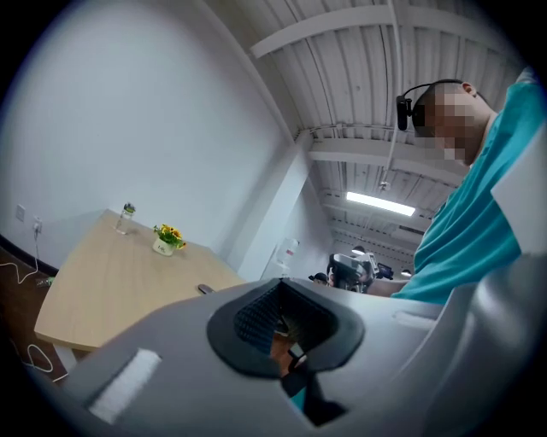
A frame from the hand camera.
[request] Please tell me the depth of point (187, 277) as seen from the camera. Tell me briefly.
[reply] Point (187, 277) sits about 1.8 feet away.
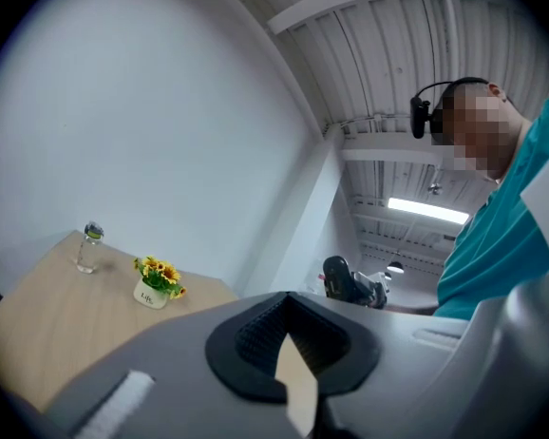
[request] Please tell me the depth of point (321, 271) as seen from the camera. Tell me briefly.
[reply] Point (321, 271) sits about 5.6 feet away.
